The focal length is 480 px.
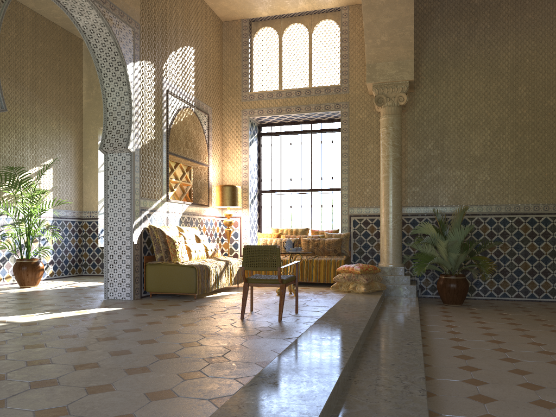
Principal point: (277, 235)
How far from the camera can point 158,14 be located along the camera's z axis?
11.1m

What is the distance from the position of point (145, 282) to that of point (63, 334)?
384 centimetres

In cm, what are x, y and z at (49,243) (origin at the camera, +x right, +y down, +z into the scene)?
(-702, 25, 1478)

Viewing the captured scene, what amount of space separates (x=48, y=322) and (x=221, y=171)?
27.1 ft

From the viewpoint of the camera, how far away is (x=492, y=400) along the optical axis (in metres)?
5.04

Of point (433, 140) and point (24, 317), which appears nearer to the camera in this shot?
point (24, 317)

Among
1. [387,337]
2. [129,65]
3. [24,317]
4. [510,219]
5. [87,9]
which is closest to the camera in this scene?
[387,337]

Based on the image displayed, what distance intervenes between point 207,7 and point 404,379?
12.3 meters

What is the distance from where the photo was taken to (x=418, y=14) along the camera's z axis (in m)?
13.3

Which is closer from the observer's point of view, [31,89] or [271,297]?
[271,297]

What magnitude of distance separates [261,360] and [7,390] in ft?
7.96

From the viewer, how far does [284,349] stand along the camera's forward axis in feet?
18.8

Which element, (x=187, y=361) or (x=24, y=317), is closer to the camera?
(x=187, y=361)

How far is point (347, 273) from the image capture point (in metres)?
11.6

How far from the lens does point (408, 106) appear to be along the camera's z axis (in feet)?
44.0

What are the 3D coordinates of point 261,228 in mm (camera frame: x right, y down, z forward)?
(-538, -229, 15606)

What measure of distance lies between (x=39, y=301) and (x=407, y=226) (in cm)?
934

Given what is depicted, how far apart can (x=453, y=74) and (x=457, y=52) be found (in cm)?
58

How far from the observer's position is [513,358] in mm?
6763

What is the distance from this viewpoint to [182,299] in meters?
10.2

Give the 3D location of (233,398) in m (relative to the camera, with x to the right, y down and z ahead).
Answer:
(-0.37, 1.36, 4.01)

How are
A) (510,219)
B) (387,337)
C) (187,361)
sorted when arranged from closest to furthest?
(187,361) → (387,337) → (510,219)

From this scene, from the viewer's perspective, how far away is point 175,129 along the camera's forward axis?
39.0 ft
